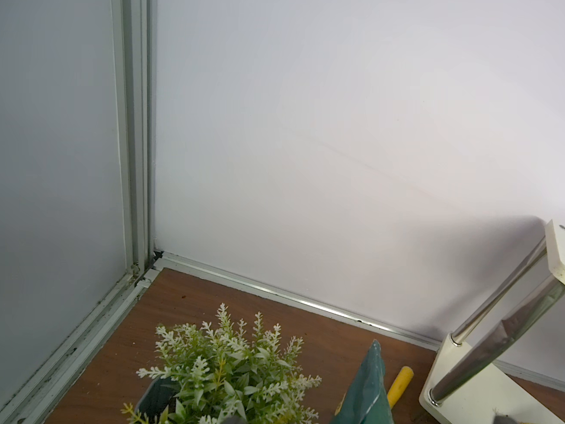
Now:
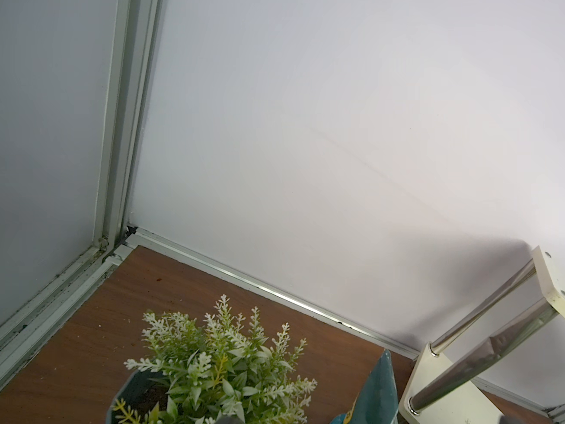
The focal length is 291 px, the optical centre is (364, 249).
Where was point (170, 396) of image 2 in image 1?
[179, 399]
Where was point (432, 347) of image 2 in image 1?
[454, 336]
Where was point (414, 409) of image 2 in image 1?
[435, 400]
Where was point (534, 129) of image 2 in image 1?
[527, 98]
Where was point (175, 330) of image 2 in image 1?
[185, 340]
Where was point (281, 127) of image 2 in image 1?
[273, 139]
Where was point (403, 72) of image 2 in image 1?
[381, 66]
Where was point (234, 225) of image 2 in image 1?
[246, 238]
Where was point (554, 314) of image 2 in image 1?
out of view
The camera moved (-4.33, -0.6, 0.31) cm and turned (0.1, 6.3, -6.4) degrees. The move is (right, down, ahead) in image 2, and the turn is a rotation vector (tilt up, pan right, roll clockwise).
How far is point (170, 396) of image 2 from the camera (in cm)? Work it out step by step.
In image 1: (179, 399)
Lens distortion: small, but non-square pixels can throw off triangulation
Depth ≈ 21.4 cm
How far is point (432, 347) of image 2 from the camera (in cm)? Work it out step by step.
In image 1: (454, 336)
Lens distortion: small, but non-square pixels can throw off triangulation
Depth ≈ 58.6 cm
